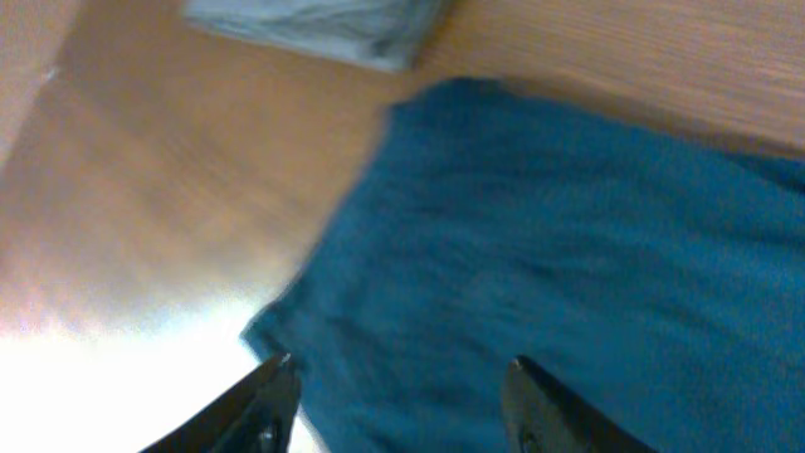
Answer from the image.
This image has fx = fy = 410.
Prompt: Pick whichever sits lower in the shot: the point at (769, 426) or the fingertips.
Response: the point at (769, 426)

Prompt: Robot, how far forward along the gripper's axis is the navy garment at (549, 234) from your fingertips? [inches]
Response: 4.9 inches

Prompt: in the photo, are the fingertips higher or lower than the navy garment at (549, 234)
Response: lower

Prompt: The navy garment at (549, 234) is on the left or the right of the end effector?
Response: right

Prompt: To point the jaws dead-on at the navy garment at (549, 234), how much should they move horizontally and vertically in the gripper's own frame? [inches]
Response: right by 3.1 inches; down by 0.9 inches

